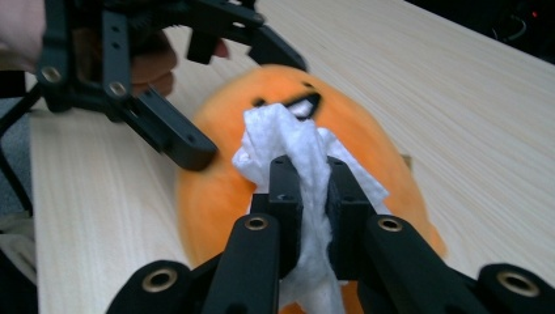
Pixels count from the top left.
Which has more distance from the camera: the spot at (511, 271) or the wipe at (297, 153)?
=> Of the wipe at (297, 153) and the spot at (511, 271), the more remote from the camera is the wipe at (297, 153).
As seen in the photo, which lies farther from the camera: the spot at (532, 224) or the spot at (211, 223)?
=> Between the spot at (532, 224) and the spot at (211, 223), the greater distance from the camera belongs to the spot at (532, 224).
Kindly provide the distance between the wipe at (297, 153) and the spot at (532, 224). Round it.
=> The estimated distance from the spot at (532, 224) to the wipe at (297, 153) is 23 cm.
